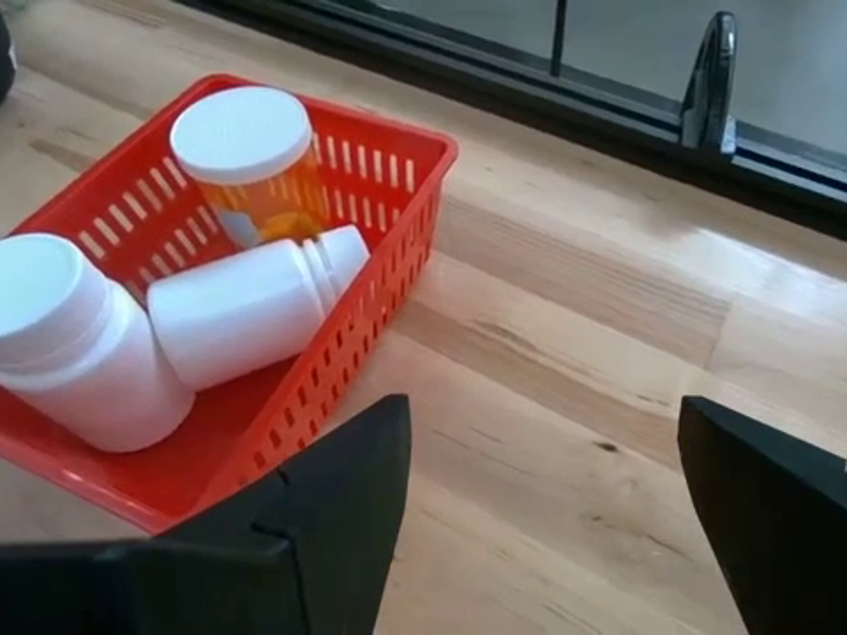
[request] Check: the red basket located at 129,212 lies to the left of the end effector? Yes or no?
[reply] yes
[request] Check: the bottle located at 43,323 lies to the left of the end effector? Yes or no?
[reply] yes
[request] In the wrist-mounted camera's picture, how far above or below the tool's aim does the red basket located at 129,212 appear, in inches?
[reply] up 0.8 inches
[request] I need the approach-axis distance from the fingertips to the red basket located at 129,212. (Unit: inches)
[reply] roughly 4.2 inches
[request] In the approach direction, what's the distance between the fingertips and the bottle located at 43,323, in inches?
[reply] roughly 1.5 inches
